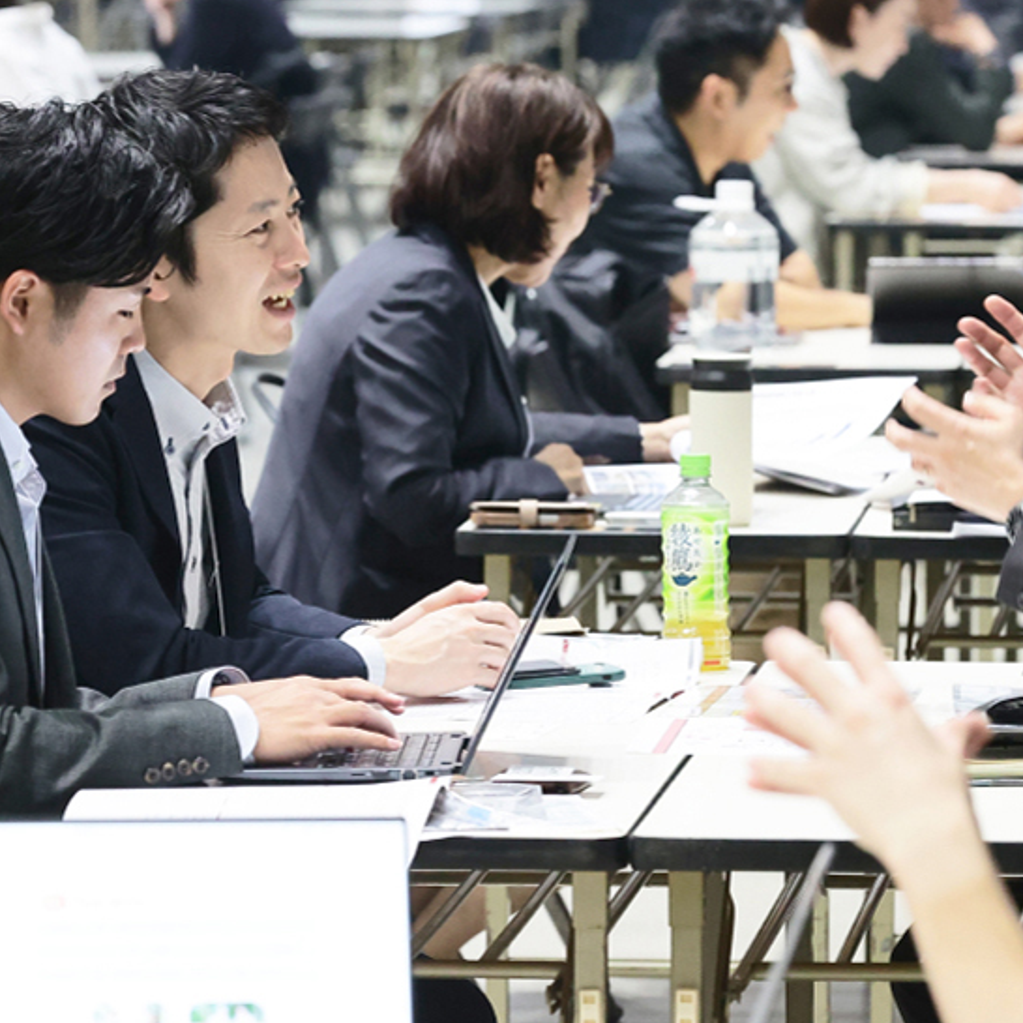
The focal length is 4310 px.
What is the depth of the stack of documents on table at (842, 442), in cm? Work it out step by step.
Edge pixels: (753, 458), (909, 459)
True size ≈ 21.8 cm
Apparent size = √((909 − 753)² + (459 − 458)²) = 156 px
Distance = focal length × true size ÷ apparent size = 4310 × 21.8 ÷ 156 = 602.3 cm
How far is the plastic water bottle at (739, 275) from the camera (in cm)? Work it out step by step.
Edge pixels: (734, 178), (734, 351)
True size ≈ 30.5 cm
Apparent size = 351 − 178 = 173 px
Distance = focal length × true size ÷ apparent size = 4310 × 30.5 ÷ 173 = 759.9 cm
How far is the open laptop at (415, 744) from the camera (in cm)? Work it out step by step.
Edge pixels: (232, 784), (574, 538)
True size ≈ 36.1 cm
Apparent size = √((574 − 232)² + (784 − 538)²) = 421 px
Distance = focal length × true size ÷ apparent size = 4310 × 36.1 ÷ 421 = 369.6 cm
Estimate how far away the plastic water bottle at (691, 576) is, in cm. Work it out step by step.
Edge pixels: (705, 454), (705, 669)
True size ≈ 21.8 cm
Apparent size = 669 − 454 = 215 px
Distance = focal length × true size ÷ apparent size = 4310 × 21.8 ÷ 215 = 437.0 cm
